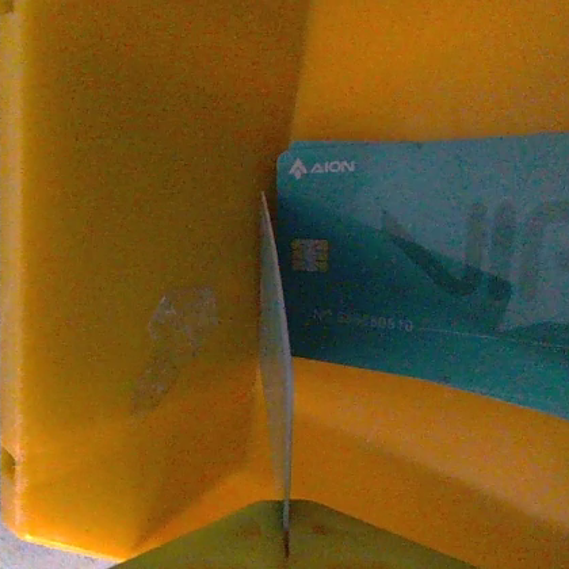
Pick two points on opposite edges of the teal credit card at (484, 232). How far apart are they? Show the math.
True size ≈ 5.4 cm
Opposite edges: (484, 138), (484, 393)
Size in the image = 393 - 138 = 255 px
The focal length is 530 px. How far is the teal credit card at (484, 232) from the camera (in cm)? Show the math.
Depth = focal length · true size / size in the image = 530 · 5.4 / 255 = 11.2 cm
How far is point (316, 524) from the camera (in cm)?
7.9
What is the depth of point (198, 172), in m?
0.118
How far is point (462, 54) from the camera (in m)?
0.111
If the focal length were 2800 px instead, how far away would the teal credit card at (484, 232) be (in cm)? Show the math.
Depth = focal length · true size / size in the image = 2800 · 5.4 / 255 = 59.3 cm
